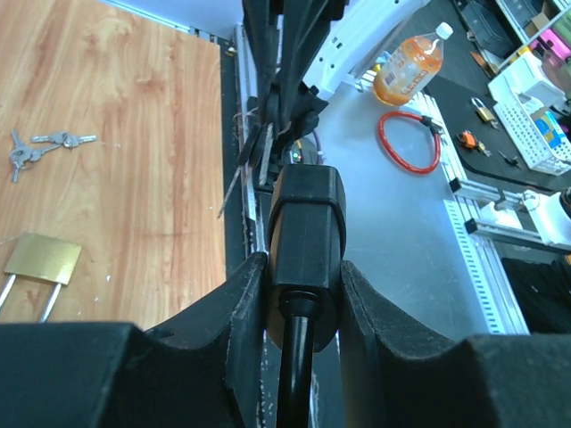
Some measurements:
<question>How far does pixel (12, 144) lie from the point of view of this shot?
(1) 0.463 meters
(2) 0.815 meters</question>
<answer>1</answer>
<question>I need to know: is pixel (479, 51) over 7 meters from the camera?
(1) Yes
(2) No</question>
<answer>2</answer>
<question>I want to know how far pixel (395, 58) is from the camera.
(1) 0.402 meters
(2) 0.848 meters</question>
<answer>2</answer>
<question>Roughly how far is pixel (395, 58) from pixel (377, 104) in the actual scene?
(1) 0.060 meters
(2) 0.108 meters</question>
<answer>2</answer>
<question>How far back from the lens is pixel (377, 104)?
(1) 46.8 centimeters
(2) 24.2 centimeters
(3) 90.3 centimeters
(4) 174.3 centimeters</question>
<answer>3</answer>
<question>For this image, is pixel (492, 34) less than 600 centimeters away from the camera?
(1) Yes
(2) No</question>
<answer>1</answer>
